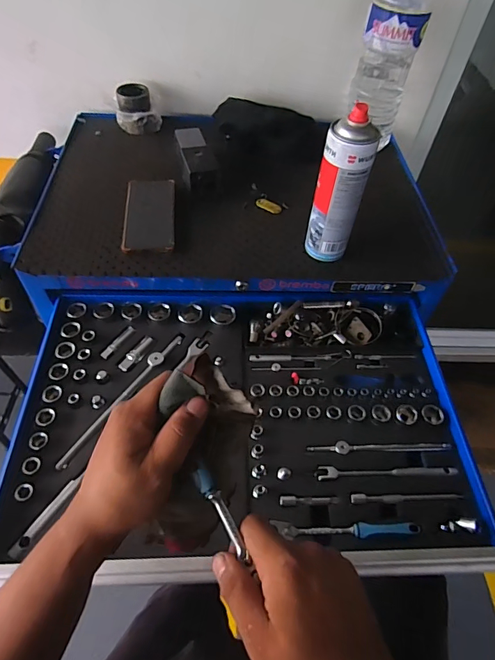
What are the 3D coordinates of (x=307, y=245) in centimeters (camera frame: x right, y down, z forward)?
(9.3, -13.1, 64.1)

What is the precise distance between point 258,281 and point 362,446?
28.1 centimetres

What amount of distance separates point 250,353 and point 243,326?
0.048 m

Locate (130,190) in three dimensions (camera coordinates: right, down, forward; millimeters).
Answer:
(-200, -239, 704)

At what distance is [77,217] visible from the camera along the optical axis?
2.193 feet

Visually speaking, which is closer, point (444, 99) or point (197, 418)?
point (197, 418)

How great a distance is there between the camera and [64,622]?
12.00 inches

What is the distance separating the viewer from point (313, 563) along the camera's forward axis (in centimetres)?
26.7

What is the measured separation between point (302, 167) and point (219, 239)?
25.5 cm

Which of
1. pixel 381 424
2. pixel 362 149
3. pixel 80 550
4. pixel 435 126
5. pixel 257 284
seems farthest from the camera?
pixel 435 126

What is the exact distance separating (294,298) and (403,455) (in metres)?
0.277

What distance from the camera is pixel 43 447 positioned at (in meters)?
0.518

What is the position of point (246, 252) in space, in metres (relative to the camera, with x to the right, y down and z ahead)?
(-0.001, -0.121, 0.641)

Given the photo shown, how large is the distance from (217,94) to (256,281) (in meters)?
0.473

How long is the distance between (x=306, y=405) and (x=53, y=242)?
0.453 m

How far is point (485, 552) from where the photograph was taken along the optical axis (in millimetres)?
448

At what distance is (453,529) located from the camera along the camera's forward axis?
0.494m

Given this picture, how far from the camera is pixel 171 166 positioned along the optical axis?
0.764 metres

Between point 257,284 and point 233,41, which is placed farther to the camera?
point 233,41

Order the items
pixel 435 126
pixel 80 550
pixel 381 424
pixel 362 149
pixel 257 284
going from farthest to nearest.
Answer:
pixel 435 126 → pixel 257 284 → pixel 381 424 → pixel 362 149 → pixel 80 550

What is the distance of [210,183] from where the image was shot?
0.694m

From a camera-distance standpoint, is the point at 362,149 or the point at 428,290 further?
the point at 428,290

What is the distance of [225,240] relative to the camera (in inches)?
25.85
